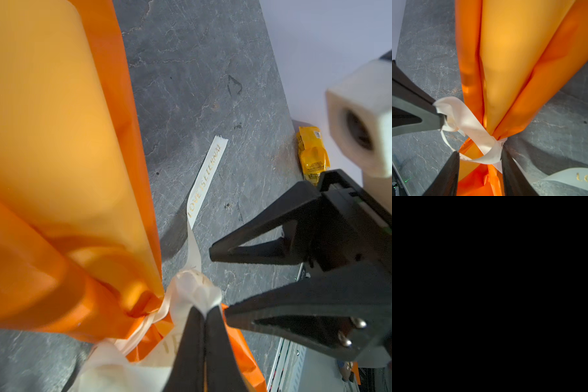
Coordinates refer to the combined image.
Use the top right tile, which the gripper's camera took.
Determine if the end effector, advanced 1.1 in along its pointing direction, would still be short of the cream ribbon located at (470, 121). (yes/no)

no

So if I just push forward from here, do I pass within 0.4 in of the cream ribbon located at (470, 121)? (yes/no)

no

